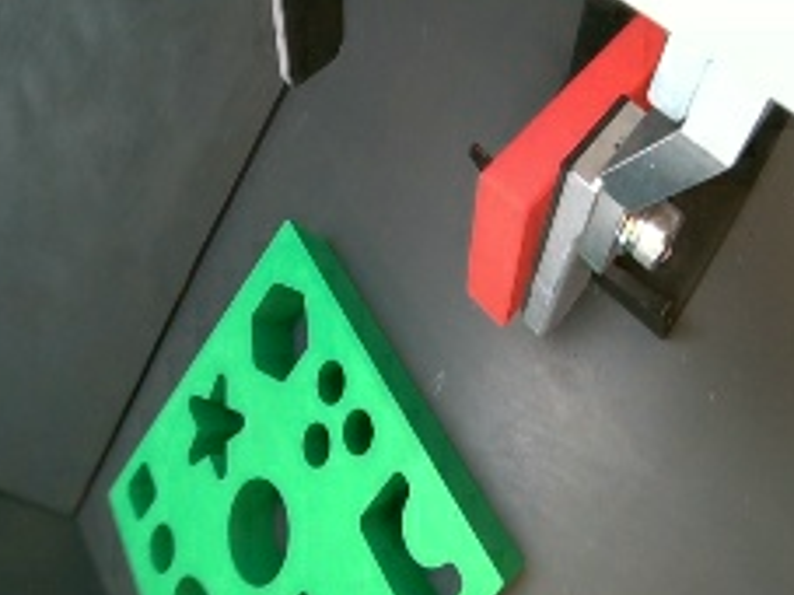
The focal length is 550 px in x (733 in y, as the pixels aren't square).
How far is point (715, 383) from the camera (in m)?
0.30
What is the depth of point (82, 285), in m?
0.48
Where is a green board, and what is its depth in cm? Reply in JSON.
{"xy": [299, 533], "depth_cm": 35.3}
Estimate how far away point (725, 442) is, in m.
0.30
